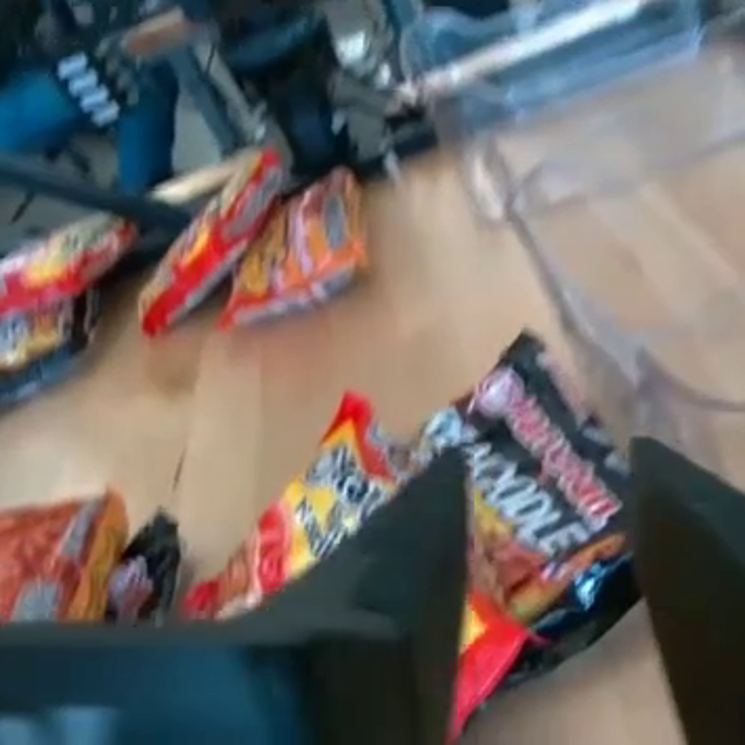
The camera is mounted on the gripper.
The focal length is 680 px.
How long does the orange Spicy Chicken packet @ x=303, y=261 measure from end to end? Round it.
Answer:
13cm
